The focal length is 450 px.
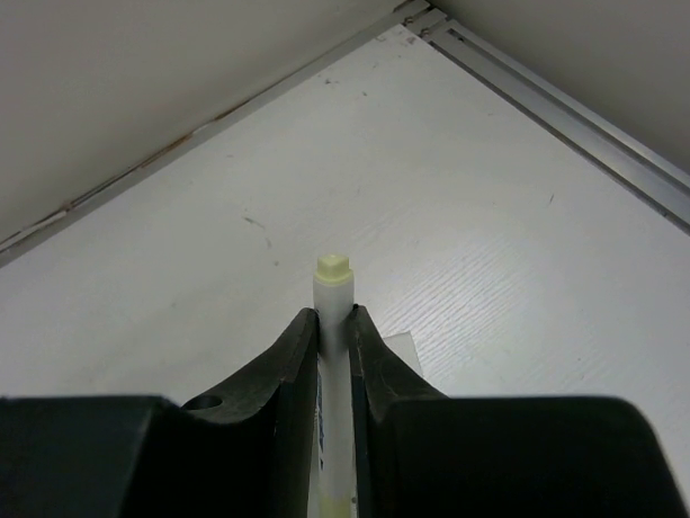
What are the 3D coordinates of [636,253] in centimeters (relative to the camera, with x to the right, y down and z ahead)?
(21.7, -0.4, 32.4)

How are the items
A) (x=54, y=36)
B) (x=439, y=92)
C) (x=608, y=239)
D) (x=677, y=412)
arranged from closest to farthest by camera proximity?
(x=677, y=412)
(x=608, y=239)
(x=54, y=36)
(x=439, y=92)

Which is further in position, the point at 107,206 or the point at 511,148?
the point at 107,206

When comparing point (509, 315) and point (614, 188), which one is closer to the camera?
point (509, 315)

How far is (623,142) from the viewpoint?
378 millimetres

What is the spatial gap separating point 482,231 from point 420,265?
2.25 inches

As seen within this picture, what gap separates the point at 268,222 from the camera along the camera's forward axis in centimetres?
39.4

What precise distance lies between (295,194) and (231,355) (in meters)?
0.152

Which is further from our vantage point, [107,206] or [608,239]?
[107,206]

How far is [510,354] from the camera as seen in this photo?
0.307 meters

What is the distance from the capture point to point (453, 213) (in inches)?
14.43

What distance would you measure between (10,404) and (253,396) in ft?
0.149

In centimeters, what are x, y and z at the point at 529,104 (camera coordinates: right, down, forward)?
(17.2, -14.4, 41.0)

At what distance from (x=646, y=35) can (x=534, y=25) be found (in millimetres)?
110

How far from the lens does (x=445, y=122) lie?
41.3 cm

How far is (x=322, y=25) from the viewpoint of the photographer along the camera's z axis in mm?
487

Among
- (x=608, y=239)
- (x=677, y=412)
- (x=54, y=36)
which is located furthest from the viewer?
(x=54, y=36)

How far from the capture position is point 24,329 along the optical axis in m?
0.387

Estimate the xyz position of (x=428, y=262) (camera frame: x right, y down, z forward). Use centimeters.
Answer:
(6.5, 0.3, 35.0)

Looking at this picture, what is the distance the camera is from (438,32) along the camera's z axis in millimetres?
480

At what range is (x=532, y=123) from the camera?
39.5cm

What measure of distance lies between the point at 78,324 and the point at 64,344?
18 mm

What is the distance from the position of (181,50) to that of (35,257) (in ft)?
0.793
